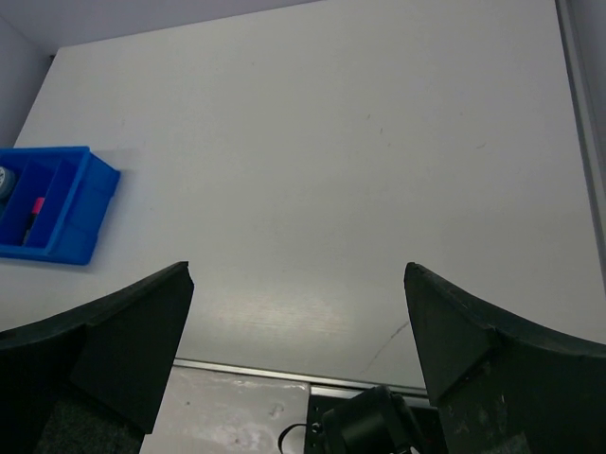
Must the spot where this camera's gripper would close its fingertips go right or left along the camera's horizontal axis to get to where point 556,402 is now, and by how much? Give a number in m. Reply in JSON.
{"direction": "right", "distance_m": 0.044}

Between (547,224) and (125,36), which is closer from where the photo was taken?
(547,224)

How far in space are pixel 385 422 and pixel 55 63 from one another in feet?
3.56

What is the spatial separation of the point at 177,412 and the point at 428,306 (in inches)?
19.87

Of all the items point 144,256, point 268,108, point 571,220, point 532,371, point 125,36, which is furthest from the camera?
point 125,36

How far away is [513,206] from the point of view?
49.1cm

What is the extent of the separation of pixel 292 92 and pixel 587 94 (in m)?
0.46

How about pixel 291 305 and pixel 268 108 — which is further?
pixel 268 108

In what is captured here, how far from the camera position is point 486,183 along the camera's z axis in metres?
0.51

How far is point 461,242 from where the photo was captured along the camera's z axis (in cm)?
49.2

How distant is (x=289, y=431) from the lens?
46.1cm

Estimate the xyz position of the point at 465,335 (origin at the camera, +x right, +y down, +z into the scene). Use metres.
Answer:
(0.038, 0.027, 0.091)

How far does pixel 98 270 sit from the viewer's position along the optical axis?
64.0cm

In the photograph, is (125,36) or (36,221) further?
(125,36)

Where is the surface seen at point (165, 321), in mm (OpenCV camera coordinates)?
(-49, 32, 123)

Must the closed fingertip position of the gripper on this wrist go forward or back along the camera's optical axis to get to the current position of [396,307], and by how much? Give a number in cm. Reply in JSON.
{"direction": "forward", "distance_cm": 33.5}

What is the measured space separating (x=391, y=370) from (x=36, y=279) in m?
0.64

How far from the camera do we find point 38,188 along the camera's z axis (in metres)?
0.72

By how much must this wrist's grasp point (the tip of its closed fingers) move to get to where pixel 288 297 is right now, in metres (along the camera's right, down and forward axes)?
(-0.027, 0.085, 0.380)

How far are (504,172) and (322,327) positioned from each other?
1.081 ft

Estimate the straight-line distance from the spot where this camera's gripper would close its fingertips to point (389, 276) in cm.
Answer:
37.3

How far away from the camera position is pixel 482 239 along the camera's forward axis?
487mm

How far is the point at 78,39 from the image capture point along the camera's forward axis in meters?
0.92

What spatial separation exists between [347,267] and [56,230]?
0.47m

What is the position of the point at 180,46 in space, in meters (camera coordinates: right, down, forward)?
(-0.286, -0.389, 0.806)

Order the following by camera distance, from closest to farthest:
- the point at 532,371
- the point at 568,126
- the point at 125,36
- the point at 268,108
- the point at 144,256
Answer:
the point at 532,371, the point at 568,126, the point at 144,256, the point at 268,108, the point at 125,36

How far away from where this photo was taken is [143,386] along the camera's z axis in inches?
4.25
